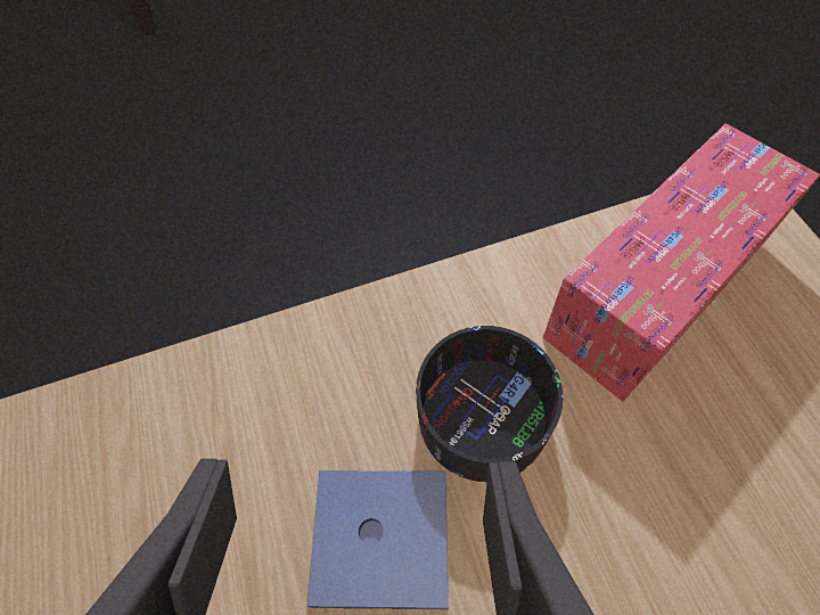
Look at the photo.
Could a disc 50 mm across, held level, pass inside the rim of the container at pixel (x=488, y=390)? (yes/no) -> yes
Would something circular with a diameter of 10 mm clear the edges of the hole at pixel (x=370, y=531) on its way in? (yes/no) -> yes
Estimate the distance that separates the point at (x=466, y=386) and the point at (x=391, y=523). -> 130 mm
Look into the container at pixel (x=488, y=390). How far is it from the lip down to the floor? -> 57 mm
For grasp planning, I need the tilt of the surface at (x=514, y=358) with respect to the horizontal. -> 89°
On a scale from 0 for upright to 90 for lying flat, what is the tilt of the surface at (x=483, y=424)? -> 90°
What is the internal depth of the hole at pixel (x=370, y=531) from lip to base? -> 10 mm
